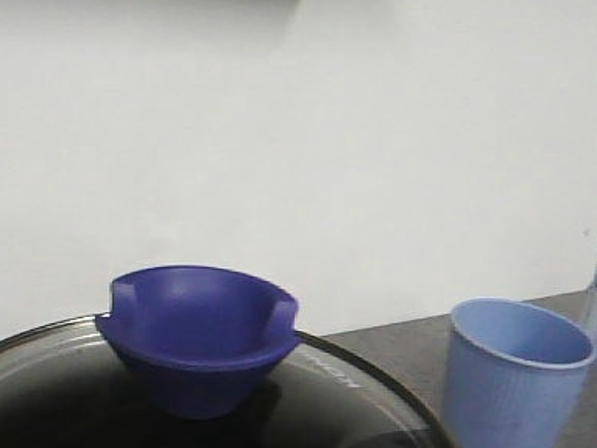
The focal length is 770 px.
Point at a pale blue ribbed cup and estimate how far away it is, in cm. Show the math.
Position in the image: (485, 408)
Opposite edges: (446, 377), (576, 400)
Span in pixels = sqrt((576 - 446)^2 + (400 - 377)^2) = 132 px
Actual span: about 7.1 cm
Depth = focal length * actual span / span in pixels = 770 * 7.1 / 132 = 41.4 cm
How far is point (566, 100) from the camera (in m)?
0.648
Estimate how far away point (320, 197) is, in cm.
55.9
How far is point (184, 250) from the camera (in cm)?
51.9
